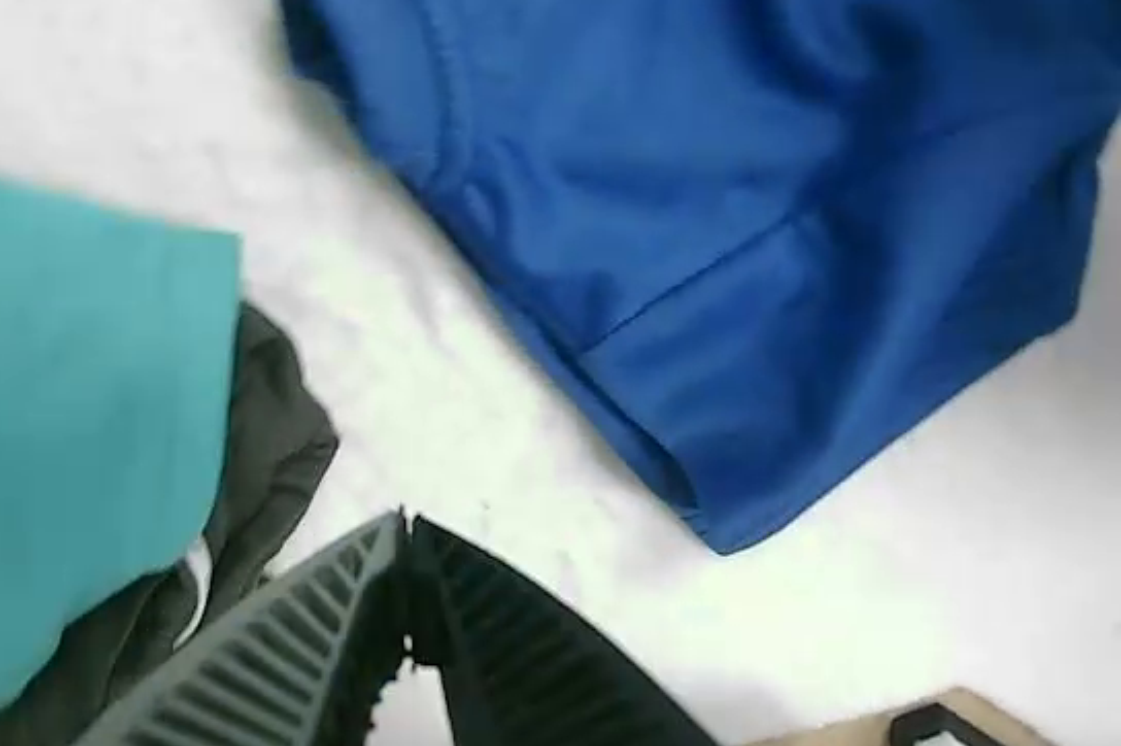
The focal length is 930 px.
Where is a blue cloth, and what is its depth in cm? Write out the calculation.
Location: (71, 324)
Opposite edges: (38, 671), (66, 196)
Span in pixels = √((66 − 38)² + (671 − 196)²) = 476 px
Physical span ≈ 10.2 cm
Depth = focal length × physical span ÷ span in pixels = 930 × 10.2 ÷ 476 = 19.9 cm
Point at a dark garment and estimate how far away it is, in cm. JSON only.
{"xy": [281, 433], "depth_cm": 22.9}
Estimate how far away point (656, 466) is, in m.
0.235
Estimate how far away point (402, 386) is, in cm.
24.5
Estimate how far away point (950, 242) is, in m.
0.220
